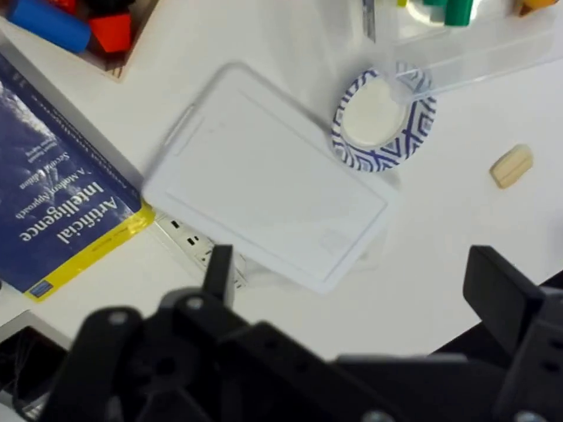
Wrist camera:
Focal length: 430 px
What's the straight distance from the patterned bowl seen at (376, 119) over to the spot at pixel (492, 124)? approx 21.9cm
depth from camera for the patterned bowl seen at (376, 119) About 60.9cm.
How do the spot at pixel (191, 213) and the spot at pixel (403, 339) compare, which is closer to the camera? The spot at pixel (191, 213) is closest.
How far does the camera sit from the spot at pixel (389, 225)? It's about 73.7cm away.
How far does the camera sit from the power strip seen at (188, 237)? About 61.6cm.
the depth at the spot at pixel (525, 358)? It's 8.9cm away.
